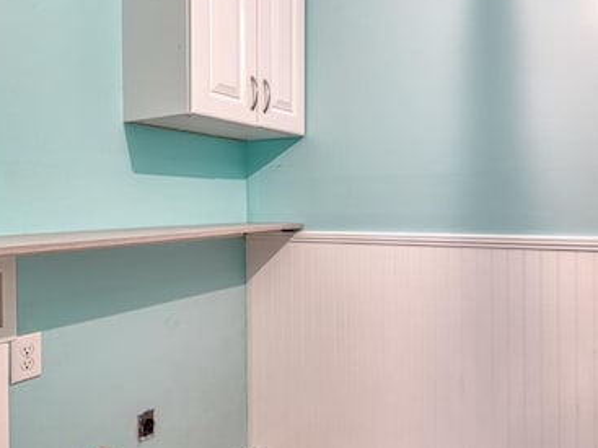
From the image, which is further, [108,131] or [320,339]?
[320,339]

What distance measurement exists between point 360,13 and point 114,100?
966mm

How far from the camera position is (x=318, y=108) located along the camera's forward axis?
192 centimetres

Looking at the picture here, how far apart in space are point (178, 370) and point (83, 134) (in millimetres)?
931

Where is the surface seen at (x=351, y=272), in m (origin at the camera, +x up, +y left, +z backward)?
(-0.19, -0.22, -1.86)

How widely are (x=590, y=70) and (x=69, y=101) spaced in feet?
5.31

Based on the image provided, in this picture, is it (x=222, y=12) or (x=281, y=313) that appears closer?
(x=222, y=12)

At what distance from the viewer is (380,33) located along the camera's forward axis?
1.75m

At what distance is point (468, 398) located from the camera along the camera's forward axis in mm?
1603

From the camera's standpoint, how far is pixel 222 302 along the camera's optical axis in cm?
205

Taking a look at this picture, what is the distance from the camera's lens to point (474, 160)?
157 centimetres

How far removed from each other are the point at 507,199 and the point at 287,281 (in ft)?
3.17

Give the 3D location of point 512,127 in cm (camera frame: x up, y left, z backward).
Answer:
(32, -72, -149)

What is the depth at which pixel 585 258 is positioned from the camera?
138 centimetres

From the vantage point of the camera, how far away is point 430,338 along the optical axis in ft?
5.49

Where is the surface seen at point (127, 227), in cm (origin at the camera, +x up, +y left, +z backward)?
(-1, 58, -167)

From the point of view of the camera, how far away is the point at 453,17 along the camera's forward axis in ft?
5.19

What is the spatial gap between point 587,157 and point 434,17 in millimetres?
725

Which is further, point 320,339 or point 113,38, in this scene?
point 320,339

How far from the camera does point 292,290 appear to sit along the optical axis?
2014 mm

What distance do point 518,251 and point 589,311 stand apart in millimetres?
273
